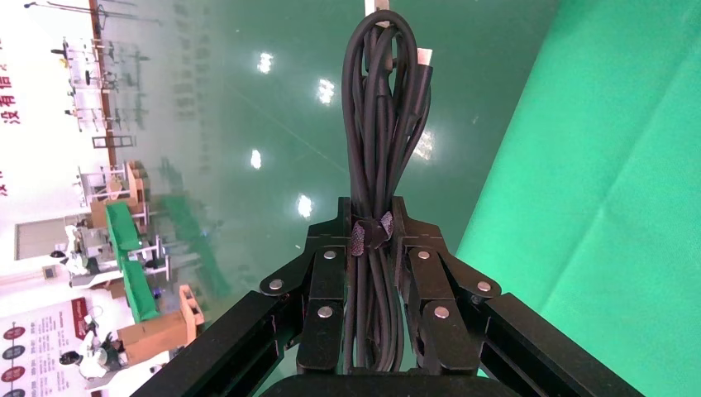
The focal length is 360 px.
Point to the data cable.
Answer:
(383,124)

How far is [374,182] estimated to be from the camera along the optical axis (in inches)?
6.05
